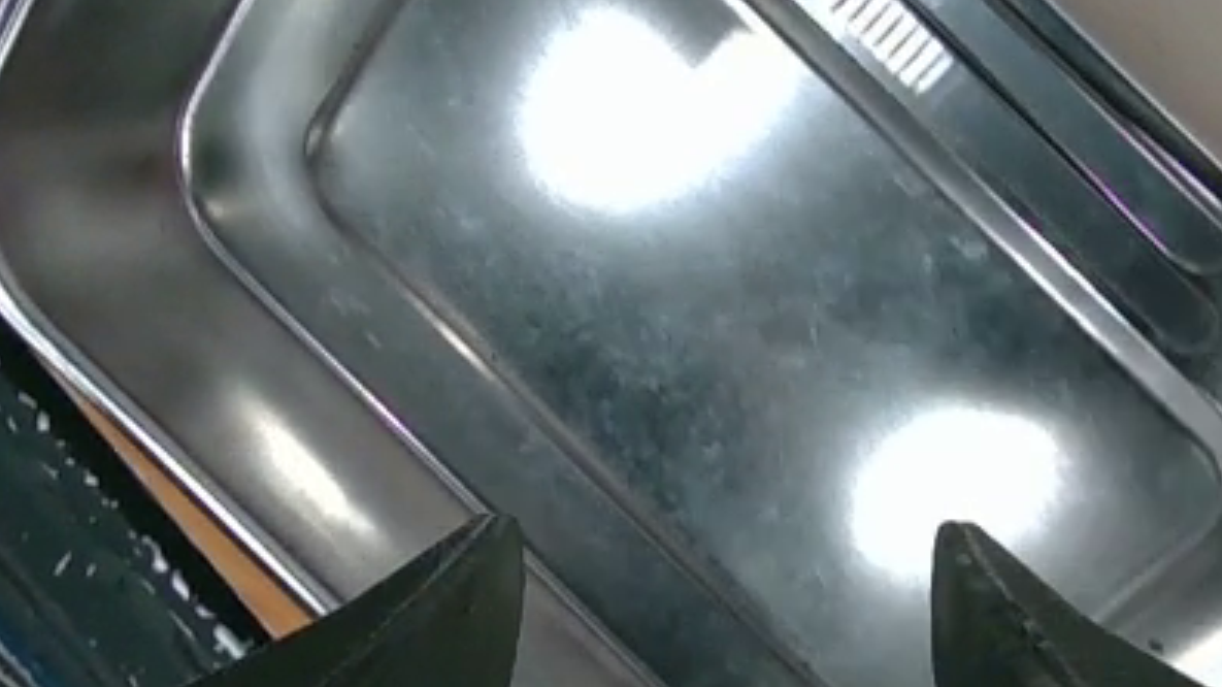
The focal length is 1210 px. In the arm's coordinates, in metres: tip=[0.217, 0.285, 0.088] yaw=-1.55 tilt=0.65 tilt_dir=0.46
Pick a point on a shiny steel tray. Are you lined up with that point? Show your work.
Shiny steel tray: pixel (490, 106)
Where the gripper would land if lowered vertically: (857, 398)
Error right in the picture ≈ -0.070 m
Error up in the picture ≈ 0.048 m
Picture right, in the arm's axes = (cos(yaw), sin(yaw)) = (cos(-1.55), sin(-1.55)) = (0.021, -1.000)
Picture up, in the arm's axes = (-sin(yaw), cos(yaw)) = (1.000, 0.021)
Move = error right × picture right + error up × picture up = -0.070 × (0.021, -1.000) + 0.048 × (1.000, 0.021) = (0.047, 0.071) m
Goal = tip + move = (0.217, 0.285) + (0.047, 0.071) = (0.264, 0.356) m
Distance to move = √(0.047² + 0.071²) = 0.085 m
Lined up (within 0.02 m)? 0.085 ≥ 0.02, so no
